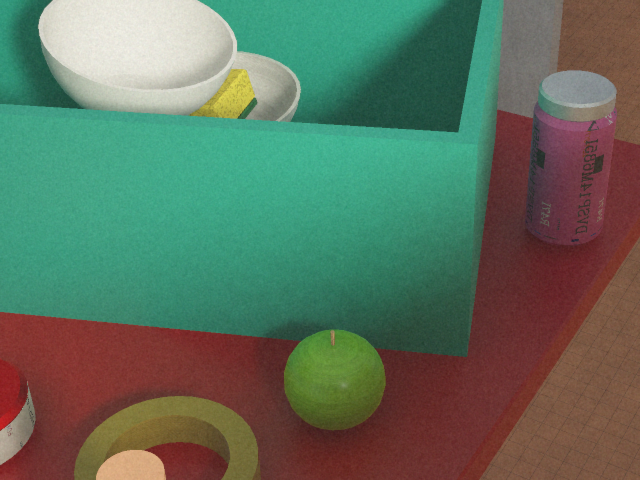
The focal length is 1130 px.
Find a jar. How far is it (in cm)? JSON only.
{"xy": [570, 157], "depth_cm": 82.2}
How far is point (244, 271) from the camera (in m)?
0.770
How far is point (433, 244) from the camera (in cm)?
72.7
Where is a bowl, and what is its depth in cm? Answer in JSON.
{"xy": [137, 53], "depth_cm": 89.3}
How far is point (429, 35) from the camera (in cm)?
95.6
